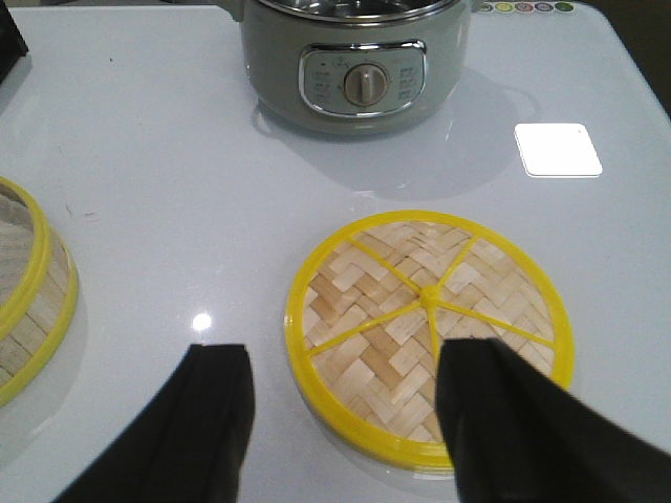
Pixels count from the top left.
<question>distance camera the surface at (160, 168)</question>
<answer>53.7 cm</answer>
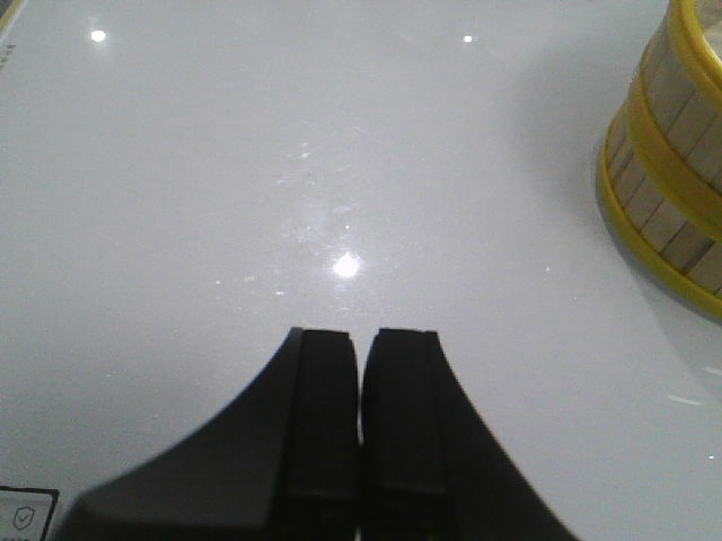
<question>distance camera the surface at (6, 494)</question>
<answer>27.3 cm</answer>
